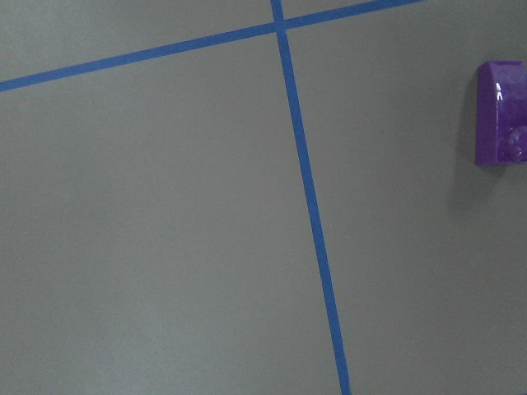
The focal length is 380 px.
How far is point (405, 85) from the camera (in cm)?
36.6
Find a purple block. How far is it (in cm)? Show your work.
Pixel: (502, 80)
Edges: (501, 61), (501, 164)
Apparent size = 164 - 61 = 103 px
Actual size ≈ 9.5 cm
Distance from the camera = focal length × actual size / apparent size = 380 × 9.5 / 103 = 35.0 cm
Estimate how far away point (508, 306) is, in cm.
36.5
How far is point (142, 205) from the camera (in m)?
0.388
